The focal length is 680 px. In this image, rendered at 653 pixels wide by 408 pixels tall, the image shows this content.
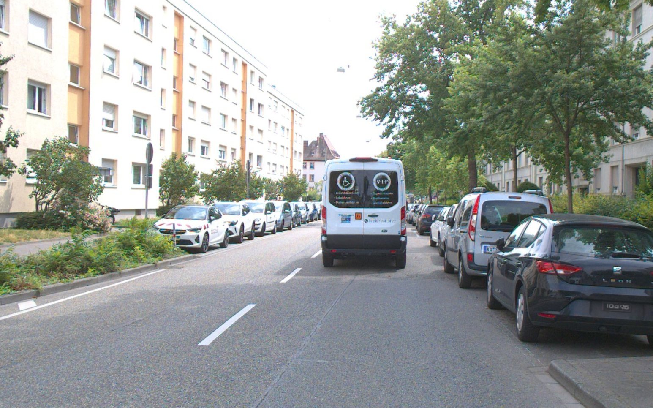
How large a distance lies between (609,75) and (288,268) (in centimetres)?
1424

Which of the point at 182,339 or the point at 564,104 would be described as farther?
the point at 564,104

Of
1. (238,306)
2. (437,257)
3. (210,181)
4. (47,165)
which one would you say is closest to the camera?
(238,306)

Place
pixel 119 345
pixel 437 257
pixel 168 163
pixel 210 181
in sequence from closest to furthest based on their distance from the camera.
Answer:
pixel 119 345 < pixel 437 257 < pixel 168 163 < pixel 210 181

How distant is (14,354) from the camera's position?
6863 mm

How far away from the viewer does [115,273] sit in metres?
14.5

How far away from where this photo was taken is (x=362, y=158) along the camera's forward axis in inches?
591

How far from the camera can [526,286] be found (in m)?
7.90

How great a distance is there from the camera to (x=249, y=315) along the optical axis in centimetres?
903

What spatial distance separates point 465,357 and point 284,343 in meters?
1.88

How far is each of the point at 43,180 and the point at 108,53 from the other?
10502mm

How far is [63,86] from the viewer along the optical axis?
3100 centimetres

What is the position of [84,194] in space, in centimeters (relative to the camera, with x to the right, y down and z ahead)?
(-970, -37, 2764)

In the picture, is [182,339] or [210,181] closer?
[182,339]

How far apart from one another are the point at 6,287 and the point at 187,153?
43.2 meters

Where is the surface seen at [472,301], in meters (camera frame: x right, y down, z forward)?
(2.30, 1.47, 10.68)

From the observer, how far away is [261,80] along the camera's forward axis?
77.3 metres

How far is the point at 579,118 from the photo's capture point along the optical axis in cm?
2411

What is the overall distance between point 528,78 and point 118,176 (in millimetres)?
22440

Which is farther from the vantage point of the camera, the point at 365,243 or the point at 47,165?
the point at 47,165

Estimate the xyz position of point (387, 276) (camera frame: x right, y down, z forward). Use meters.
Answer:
(1.25, 1.43, 14.03)

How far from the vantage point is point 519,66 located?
75.0 feet

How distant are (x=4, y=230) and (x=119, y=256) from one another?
13.9 meters
